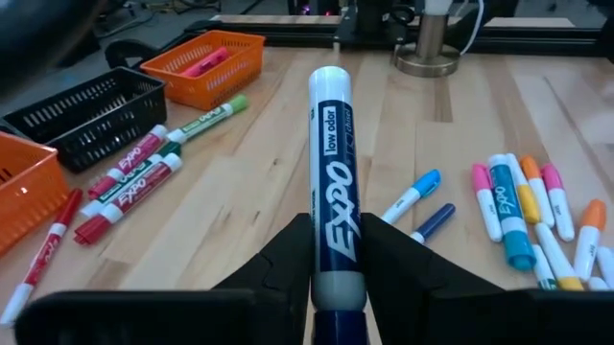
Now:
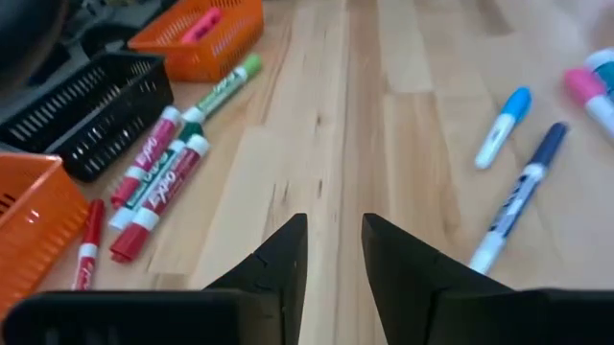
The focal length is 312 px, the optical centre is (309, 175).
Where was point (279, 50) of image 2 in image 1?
[266, 94]
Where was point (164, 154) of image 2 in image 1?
[142, 164]
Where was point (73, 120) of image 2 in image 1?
[78, 117]
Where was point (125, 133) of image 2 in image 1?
[116, 139]
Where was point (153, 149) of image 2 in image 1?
[136, 157]
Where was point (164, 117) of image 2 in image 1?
[152, 132]
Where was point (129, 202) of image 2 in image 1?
[102, 197]
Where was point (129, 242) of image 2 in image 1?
[92, 229]
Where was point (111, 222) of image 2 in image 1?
[83, 210]
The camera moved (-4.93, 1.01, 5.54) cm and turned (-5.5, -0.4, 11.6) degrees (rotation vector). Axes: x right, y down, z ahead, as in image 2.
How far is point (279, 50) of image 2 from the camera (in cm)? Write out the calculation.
Same point in image 1: (266, 94)
Lens distortion: small
With the camera's turn undone = (266, 94) rotated by (5.5, 0.4, -11.6) degrees = (248, 72)
Disparity in x = 248 − 279 = -31 px
Pixels from centre = 248 − 309 = -61 px
Depth = (focal length × move right − pixels from centre × move ahead) ÷ disparity = (312 × (-4.93) − (-61) × 5.54) ÷ (-31) = (-1538.16 − (-337.94)) ÷ (-31) = -1200.22 ÷ (-31) = 38.7 cm
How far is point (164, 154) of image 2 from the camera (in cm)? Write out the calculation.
Same point in image 1: (142, 164)
Lens distortion: small
With the camera's turn undone = (142, 164) rotated by (5.5, 0.4, -11.6) degrees = (142, 168)
Disparity in x = 142 − 164 = -22 px
Pixels from centre = 142 − 309 = -167 px
Depth = (focal length × move right − pixels from centre × move ahead) ÷ disparity = (312 × (-4.93) − (-167) × 5.54) ÷ (-22) = (-1538.16 − (-925.18)) ÷ (-22) = -612.98 ÷ (-22) = 27.9 cm
